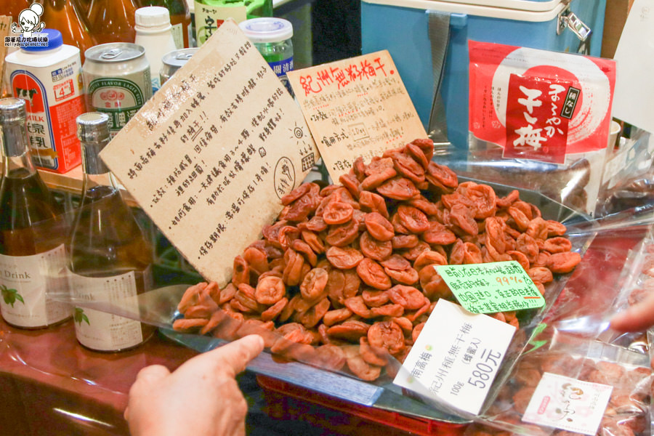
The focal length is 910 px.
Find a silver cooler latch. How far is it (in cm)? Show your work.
Pixel: (575, 28)
Opposite edges: (561, 11), (589, 50)
Size in pixels = sqrt((589 - 561)^2 + (50 - 11)^2) = 48 px
Physical size ≈ 6.4 cm
Distance = focal length * physical size / size in pixels = 910 * 6.4 / 48 = 121.3 cm
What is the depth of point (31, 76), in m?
1.069
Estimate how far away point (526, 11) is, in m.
1.165
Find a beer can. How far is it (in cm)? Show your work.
Pixel: (117, 81)
Opposite edges: (115, 42), (117, 133)
Size in pixels = sqrt((117 - 115)^2 + (133 - 42)^2) = 91 px
Physical size ≈ 10.8 cm
Distance = focal length * physical size / size in pixels = 910 * 10.8 / 91 = 108.0 cm
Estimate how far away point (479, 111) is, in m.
1.186
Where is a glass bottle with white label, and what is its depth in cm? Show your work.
Pixel: (107, 251)
Opposite edges: (94, 112), (115, 349)
Size in pixels = sqrt((115 - 94)^2 + (349 - 112)^2) = 238 px
Physical size ≈ 26.5 cm
Distance = focal length * physical size / size in pixels = 910 * 26.5 / 238 = 101.3 cm
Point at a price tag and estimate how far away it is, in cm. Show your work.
Pixel: (214, 153)
Opposite edges: (190, 262), (240, 29)
Size in pixels = sqrt((240 - 190)^2 + (262 - 29)^2) = 238 px
Physical size ≈ 26.9 cm
Distance = focal length * physical size / size in pixels = 910 * 26.9 / 238 = 102.9 cm
